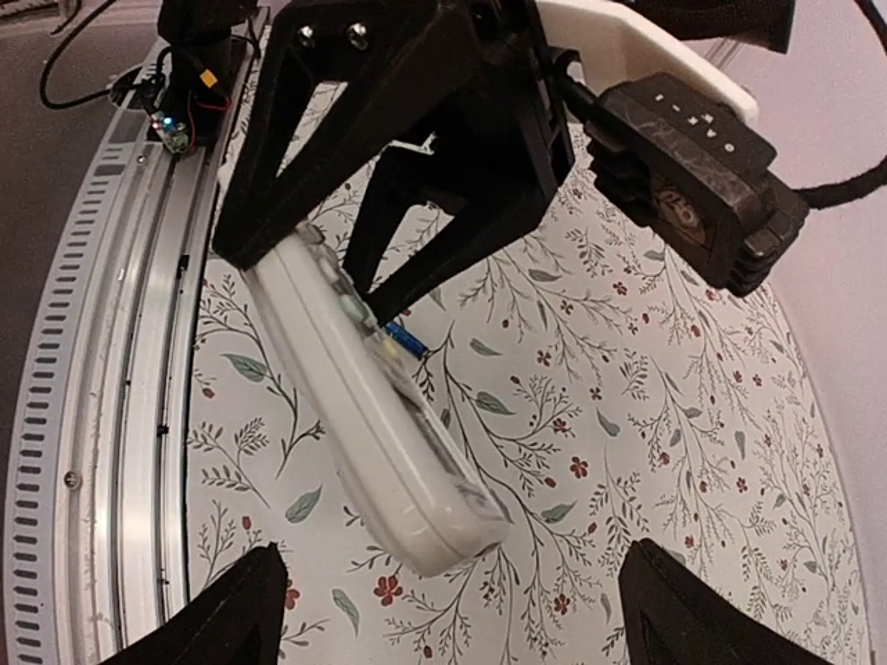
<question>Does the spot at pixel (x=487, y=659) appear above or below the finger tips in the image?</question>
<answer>In the image, the spot at pixel (x=487, y=659) is below the finger tips.</answer>
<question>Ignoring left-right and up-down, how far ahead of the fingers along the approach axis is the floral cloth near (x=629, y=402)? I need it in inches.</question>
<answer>It's 10.3 in.</answer>
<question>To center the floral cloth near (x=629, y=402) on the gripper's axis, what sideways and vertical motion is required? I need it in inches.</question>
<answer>The in-plane displacement from the gripper axis to the floral cloth near (x=629, y=402) amounts to 6.3 in right and 5.2 in down.</answer>
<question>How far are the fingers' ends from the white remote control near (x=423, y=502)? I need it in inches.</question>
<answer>The white remote control near (x=423, y=502) is 0.8 in away.</answer>
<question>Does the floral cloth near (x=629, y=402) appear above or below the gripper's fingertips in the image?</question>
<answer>In the image, the floral cloth near (x=629, y=402) is above the gripper's fingertips.</answer>
